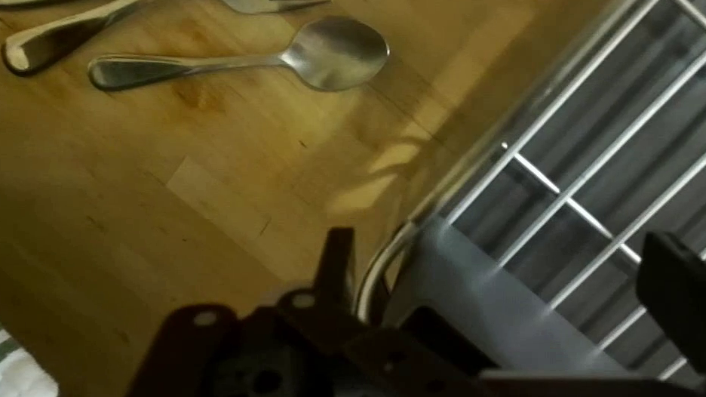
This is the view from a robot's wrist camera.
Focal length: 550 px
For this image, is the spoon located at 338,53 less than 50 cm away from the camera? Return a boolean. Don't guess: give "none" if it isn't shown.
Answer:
True
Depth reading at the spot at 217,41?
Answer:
Approx. 29.0 cm
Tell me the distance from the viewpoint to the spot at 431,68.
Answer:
Approx. 27.2 cm
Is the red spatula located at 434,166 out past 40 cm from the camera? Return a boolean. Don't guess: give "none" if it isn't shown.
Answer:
none
